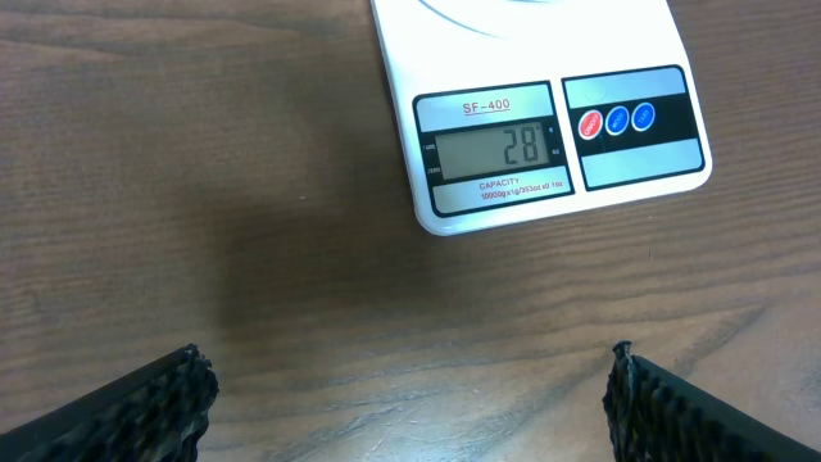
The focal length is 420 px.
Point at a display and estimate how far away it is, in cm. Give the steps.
Position in the image: (503, 148)
Endpoints: (489, 129), (495, 170)
Size in the image = √((495 − 489)² + (170 − 129)²) = 41 px
Real size ≈ 1.9 cm
Distance = focal length × real size ÷ size in the image = 420 × 1.9 ÷ 41 = 19.5 cm
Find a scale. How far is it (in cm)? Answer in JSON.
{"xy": [552, 121], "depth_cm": 19.4}
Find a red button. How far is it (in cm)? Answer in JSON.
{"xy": [592, 122], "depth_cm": 19.7}
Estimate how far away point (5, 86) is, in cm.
18.3
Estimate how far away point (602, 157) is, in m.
0.197
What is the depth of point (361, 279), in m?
0.185
